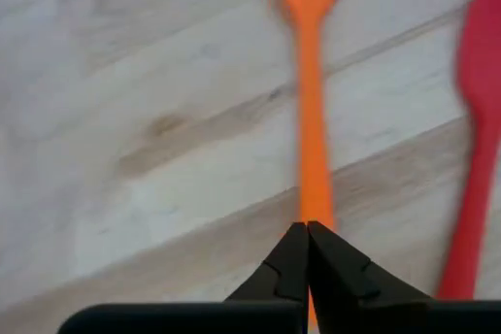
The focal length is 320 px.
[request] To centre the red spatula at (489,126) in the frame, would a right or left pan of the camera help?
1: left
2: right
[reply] 2: right
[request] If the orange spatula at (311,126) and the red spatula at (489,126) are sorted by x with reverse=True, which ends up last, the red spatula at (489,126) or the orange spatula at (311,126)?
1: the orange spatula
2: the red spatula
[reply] 1: the orange spatula
